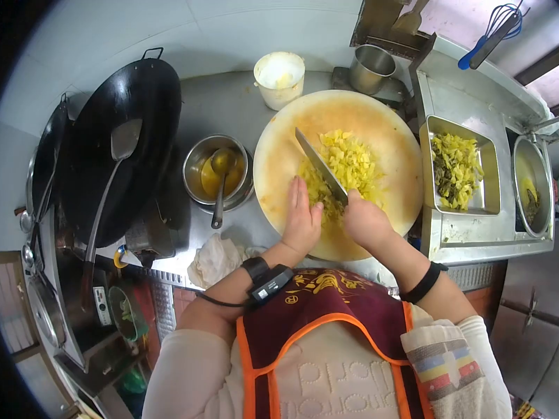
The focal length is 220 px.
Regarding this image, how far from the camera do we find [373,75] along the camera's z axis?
40.3cm

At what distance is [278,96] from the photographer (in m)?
0.449

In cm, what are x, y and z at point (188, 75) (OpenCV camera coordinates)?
(-30.1, -41.9, 53.6)

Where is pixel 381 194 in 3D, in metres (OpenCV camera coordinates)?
(0.219, -0.033, 0.425)

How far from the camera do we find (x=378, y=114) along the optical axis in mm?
420

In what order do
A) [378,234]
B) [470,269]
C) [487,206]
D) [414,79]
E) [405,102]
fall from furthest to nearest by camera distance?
[470,269], [405,102], [414,79], [487,206], [378,234]

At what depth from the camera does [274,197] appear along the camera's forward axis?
0.441 m

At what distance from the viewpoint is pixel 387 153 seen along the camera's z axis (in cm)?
42.5

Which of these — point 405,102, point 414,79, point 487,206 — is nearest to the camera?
point 487,206

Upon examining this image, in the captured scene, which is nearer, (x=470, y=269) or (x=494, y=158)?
(x=494, y=158)

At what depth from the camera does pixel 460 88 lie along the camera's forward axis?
1.226 ft

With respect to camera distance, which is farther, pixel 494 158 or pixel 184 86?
pixel 184 86

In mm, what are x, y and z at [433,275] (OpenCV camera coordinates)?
(218, 95, 239)

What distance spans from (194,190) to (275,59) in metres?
0.367

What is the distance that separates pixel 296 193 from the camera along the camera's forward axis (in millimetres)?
396

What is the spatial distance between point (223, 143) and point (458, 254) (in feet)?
2.048

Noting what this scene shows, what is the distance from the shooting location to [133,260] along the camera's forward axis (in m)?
0.550

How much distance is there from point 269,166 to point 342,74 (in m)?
0.328

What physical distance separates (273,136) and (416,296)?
40.6 centimetres

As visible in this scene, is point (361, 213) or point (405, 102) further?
point (405, 102)

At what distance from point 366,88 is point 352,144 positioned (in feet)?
0.629

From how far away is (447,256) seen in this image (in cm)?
35.2

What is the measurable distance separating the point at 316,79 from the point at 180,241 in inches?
23.44
